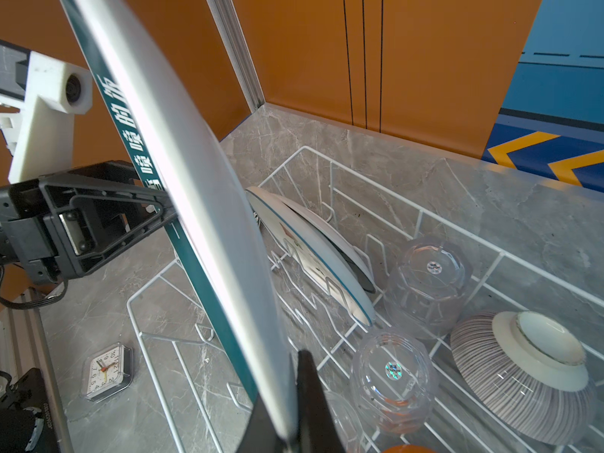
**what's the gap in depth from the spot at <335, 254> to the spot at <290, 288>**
181 millimetres.

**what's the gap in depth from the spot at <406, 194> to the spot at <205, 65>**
186 millimetres.

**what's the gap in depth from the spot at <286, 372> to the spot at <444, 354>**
244 millimetres.

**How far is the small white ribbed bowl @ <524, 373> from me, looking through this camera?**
225 millimetres.

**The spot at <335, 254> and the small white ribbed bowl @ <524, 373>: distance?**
181 millimetres.

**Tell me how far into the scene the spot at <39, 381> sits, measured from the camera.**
408 millimetres.

